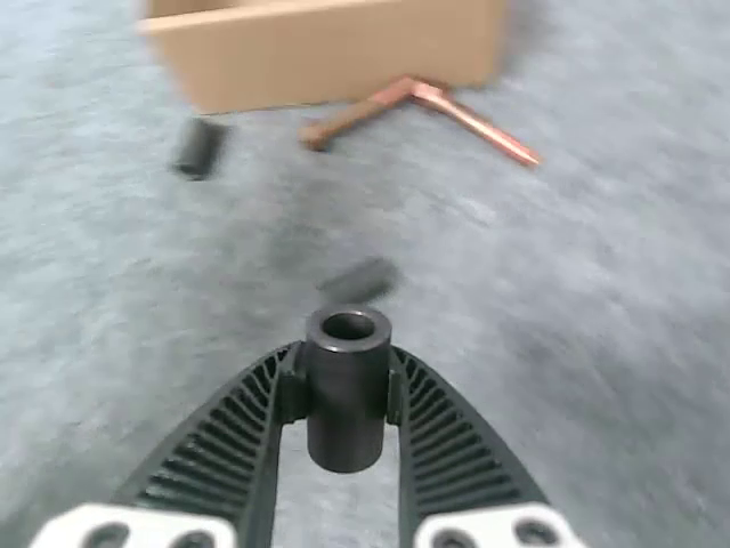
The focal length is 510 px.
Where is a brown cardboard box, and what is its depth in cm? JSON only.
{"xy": [236, 54], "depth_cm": 27.8}
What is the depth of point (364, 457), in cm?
13.0
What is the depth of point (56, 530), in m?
0.070
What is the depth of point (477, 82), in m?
0.300
